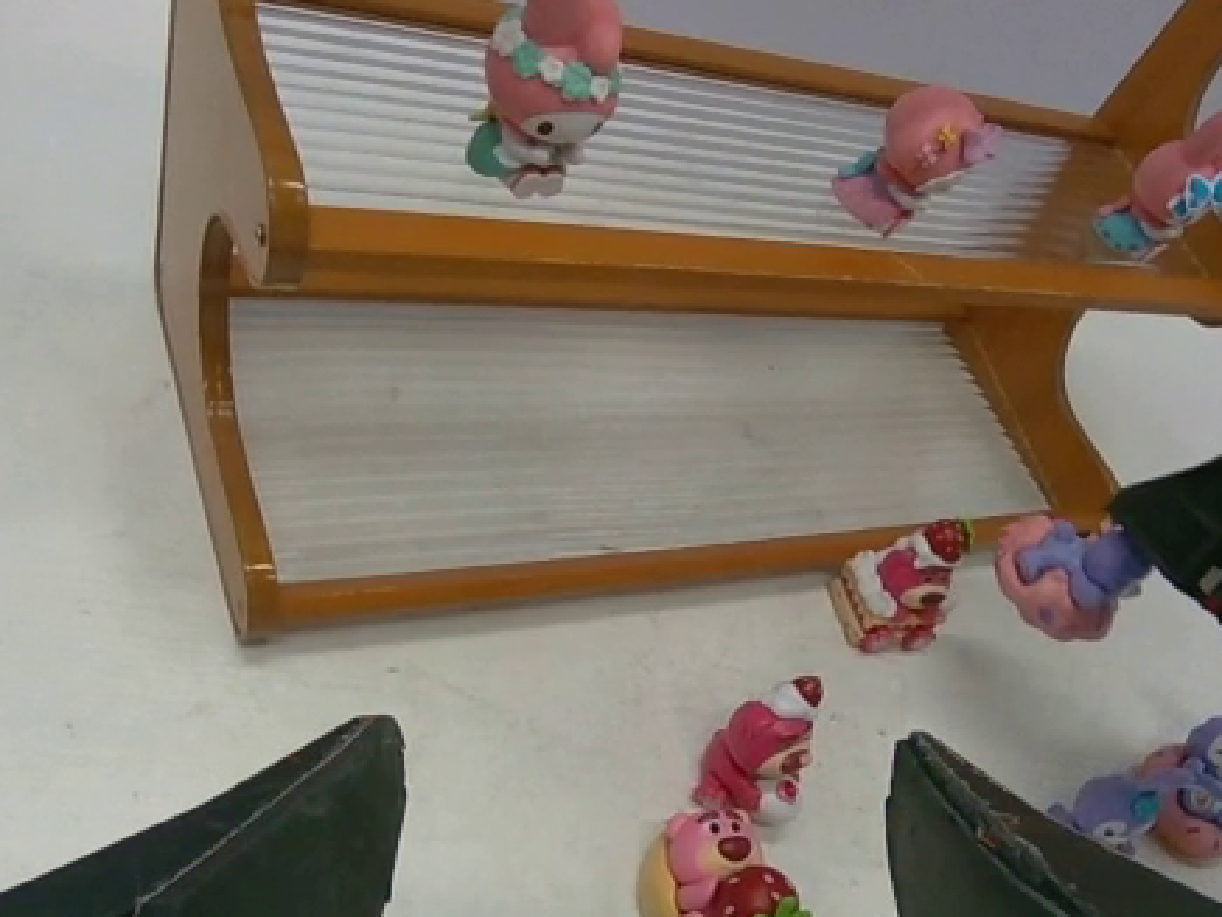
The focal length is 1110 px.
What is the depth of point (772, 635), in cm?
52.0
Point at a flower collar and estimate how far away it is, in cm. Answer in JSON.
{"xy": [581, 85], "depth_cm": 33.3}
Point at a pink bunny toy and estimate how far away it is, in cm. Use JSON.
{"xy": [1184, 175], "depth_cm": 50.0}
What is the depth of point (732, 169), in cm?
44.7
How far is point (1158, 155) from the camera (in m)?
0.509
